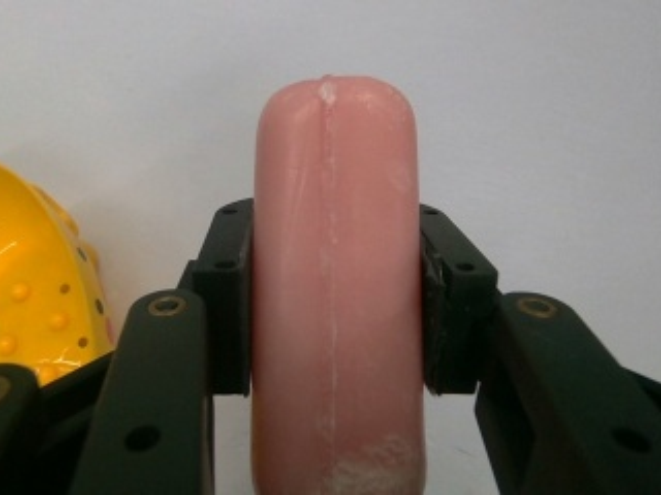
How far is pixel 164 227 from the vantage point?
0.681 feet

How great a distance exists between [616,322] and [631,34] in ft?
0.525

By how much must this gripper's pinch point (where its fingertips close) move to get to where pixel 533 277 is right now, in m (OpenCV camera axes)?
(0.091, 0.012, 0.100)

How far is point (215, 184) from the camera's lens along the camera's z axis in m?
0.215

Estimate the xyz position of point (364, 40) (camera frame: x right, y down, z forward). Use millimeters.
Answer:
(18, -112, 244)

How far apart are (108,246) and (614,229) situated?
9.41 inches

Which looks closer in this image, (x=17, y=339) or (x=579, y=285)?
(x=17, y=339)

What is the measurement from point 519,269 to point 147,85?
20.6 centimetres

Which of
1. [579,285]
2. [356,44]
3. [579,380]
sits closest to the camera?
[579,380]

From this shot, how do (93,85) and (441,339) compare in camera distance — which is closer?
(441,339)

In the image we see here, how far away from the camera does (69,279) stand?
174mm

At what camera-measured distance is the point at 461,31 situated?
0.816 feet

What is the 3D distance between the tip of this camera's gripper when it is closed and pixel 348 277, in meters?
0.043

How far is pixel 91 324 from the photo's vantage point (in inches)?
5.48

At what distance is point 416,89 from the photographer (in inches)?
9.32

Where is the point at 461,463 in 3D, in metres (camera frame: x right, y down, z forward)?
(0.053, 0.089, 0.187)

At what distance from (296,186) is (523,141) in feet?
0.643

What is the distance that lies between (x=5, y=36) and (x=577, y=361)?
29.7 centimetres

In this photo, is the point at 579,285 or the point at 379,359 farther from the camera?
the point at 579,285

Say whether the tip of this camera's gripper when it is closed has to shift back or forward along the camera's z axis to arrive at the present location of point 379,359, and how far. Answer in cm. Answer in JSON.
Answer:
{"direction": "back", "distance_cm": 4.3}

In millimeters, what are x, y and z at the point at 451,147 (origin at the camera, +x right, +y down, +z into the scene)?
(60, -50, 228)

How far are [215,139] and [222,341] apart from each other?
0.165m

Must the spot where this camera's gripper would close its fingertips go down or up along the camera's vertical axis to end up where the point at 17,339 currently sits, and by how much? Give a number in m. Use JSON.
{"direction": "down", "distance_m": 0.034}

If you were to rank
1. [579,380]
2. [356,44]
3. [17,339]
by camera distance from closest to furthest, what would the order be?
[579,380], [17,339], [356,44]

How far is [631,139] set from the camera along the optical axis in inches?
9.25

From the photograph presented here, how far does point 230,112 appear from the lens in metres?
0.227

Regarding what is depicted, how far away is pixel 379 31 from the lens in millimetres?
246
